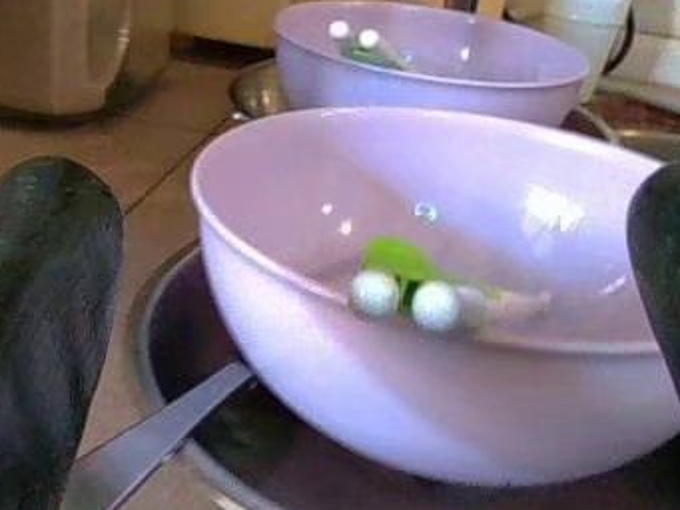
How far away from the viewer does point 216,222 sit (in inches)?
6.69

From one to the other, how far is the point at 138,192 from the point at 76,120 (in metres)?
0.07

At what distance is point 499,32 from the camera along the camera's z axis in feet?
1.30

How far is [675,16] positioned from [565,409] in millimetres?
499

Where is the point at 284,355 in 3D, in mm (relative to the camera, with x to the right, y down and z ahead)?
(-11, 20, 165)

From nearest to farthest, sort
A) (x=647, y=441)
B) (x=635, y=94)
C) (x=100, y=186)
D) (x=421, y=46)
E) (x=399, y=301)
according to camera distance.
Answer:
(x=100, y=186) → (x=399, y=301) → (x=647, y=441) → (x=421, y=46) → (x=635, y=94)

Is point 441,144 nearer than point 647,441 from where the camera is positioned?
No

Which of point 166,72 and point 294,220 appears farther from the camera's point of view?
point 166,72

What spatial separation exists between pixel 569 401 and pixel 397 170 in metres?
0.12

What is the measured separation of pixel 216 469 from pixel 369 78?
0.587 feet

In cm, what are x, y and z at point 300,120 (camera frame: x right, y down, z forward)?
(-1.2, -4.2, 24.5)

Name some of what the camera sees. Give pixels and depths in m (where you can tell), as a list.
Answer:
- dark metal plate (284, 491)
- metal utensil handle (132, 453): 0.160 m

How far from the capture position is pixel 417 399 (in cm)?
15.8

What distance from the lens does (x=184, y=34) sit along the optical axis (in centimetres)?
47.0

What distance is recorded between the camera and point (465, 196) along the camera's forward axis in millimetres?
253

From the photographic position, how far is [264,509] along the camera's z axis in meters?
0.15

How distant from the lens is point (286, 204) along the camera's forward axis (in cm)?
22.8

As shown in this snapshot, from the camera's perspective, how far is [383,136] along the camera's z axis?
0.26 m
